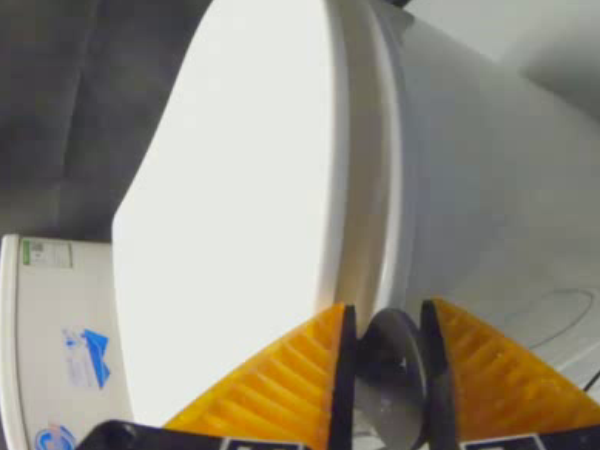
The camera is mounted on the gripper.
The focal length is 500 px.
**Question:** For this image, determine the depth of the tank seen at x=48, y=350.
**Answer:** 0.49 meters.

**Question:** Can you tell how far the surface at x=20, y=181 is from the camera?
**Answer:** 1.09 meters.

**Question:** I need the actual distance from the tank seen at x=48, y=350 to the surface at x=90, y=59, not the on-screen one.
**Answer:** 0.66 meters.

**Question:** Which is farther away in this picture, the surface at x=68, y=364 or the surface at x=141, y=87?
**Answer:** The surface at x=141, y=87.

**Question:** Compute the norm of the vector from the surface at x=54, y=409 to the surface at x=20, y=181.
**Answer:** 0.84 meters.

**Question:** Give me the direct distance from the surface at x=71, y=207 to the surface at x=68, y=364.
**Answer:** 0.84 meters.

